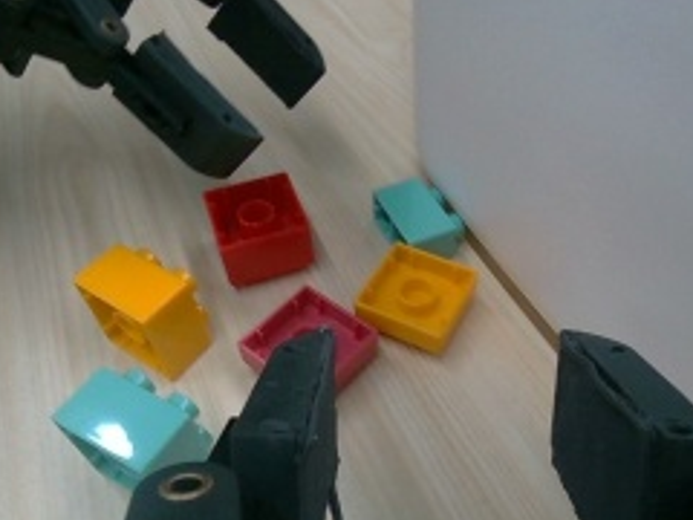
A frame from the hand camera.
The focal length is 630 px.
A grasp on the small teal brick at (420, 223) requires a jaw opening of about 3.4 cm.
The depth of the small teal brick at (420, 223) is 22.5 cm.
